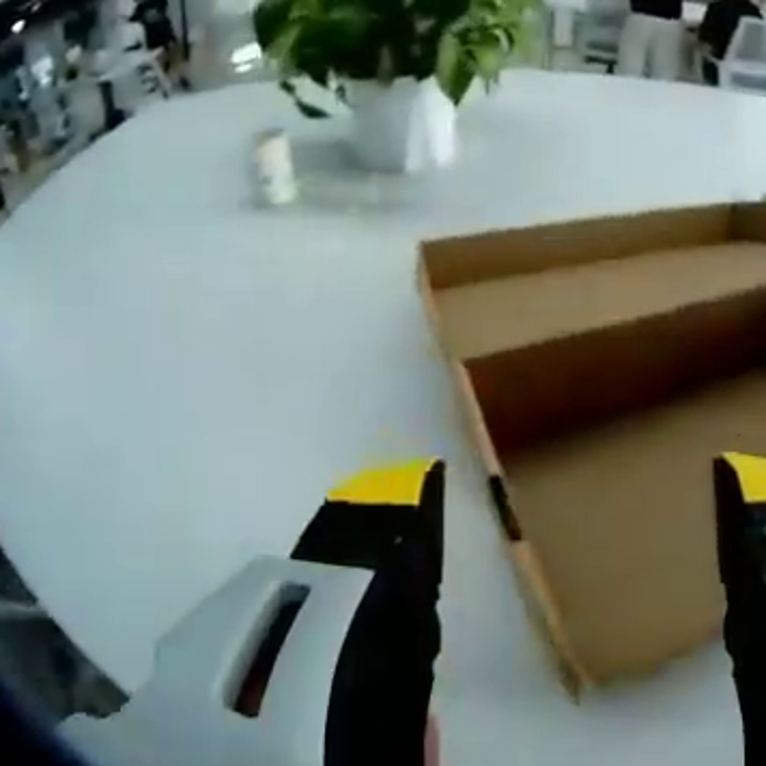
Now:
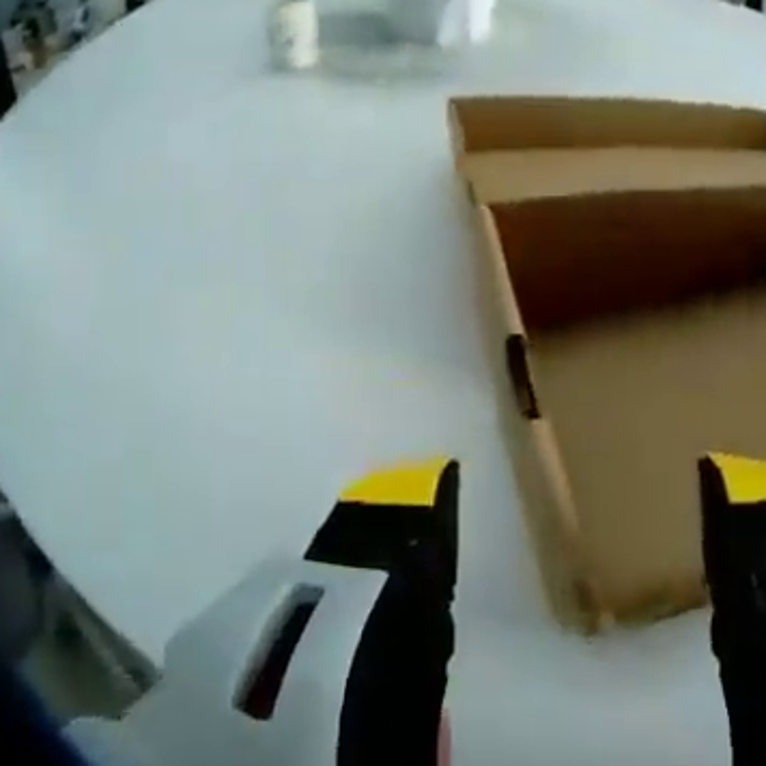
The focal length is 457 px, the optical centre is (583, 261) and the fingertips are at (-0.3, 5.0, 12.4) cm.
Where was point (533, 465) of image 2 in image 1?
[520, 579]
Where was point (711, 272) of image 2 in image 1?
[679, 371]
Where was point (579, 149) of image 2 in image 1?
[543, 273]
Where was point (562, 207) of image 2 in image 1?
[531, 355]
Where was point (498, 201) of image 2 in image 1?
[469, 356]
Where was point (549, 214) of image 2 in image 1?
[519, 354]
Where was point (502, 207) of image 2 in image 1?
[473, 361]
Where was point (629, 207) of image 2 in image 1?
[593, 332]
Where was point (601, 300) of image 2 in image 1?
[577, 421]
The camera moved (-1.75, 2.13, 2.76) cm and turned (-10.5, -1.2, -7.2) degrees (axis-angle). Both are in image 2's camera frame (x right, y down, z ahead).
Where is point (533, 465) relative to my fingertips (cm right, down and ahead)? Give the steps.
In image 1: (520, 579)
Lens distortion: too large to triangulate
Depth by eye ~ 11.9 cm
Right of the camera ~ -1.4 cm
Down from the camera ~ 5.7 cm
Offset = (right, down, depth) - fingertips = (-1.4, 5.7, 11.9) - (-0.3, 5.0, 12.4) = (-1.1, 0.7, -0.5) cm
Between the fingers? yes
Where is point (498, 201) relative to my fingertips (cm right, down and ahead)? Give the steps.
In image 1: (469, 356)
Lens distortion: small
With the camera's turn undone = (469, 356) rotated by (10.5, 1.2, 7.2) degrees = (476, 257)
Parallax in y = 257 - 201 = 56 px
Pixels from centre = 257 - 261 = -4 px
Depth = (focal length * move down - pixels from centre * move ahead) / parallax = (457 * 2.13 - (-4) * 2.76) / 56 = (973.41 - (-11.04)) / 56 = 984.45 / 56 = 17.6 cm
Right of the camera ~ -3.4 cm
Down from the camera ~ -2.4 cm
Offset = (right, down, depth) - fingertips = (-3.4, -2.4, 17.6) - (-0.3, 5.0, 12.4) = (-3.1, -7.4, 5.2) cm
Between the fingers? no
